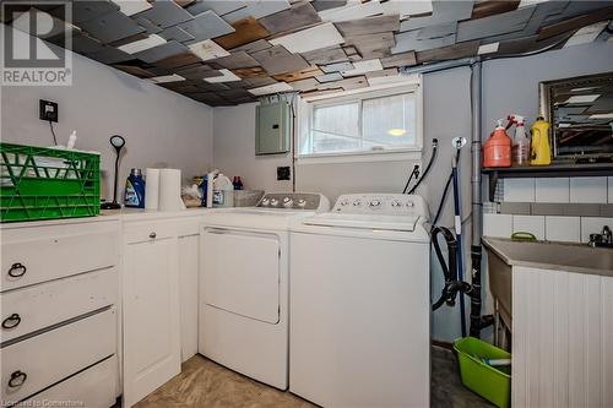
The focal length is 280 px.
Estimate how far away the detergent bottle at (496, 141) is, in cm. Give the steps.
Edge pixels: (499, 119), (499, 167)
True size ≈ 30.2 cm
Apparent size = 167 - 119 = 48 px
Depth = focal length * true size / apparent size = 280 * 30.2 / 48 = 176.2 cm
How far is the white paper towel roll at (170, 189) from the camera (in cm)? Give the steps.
Edge pixels: (172, 168), (172, 210)
True size ≈ 29.0 cm
Apparent size = 210 - 168 = 42 px
Depth = focal length * true size / apparent size = 280 * 29.0 / 42 = 193.3 cm
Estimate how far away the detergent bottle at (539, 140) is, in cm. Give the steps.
Edge pixels: (540, 116), (540, 165)
True size ≈ 29.8 cm
Apparent size = 165 - 116 = 49 px
Depth = focal length * true size / apparent size = 280 * 29.8 / 49 = 170.3 cm
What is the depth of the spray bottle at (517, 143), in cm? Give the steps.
Edge pixels: (514, 114), (523, 166)
True size ≈ 33.0 cm
Apparent size = sqrt((523 - 514)^2 + (166 - 114)^2) = 53 px
Depth = focal length * true size / apparent size = 280 * 33.0 / 53 = 174.3 cm
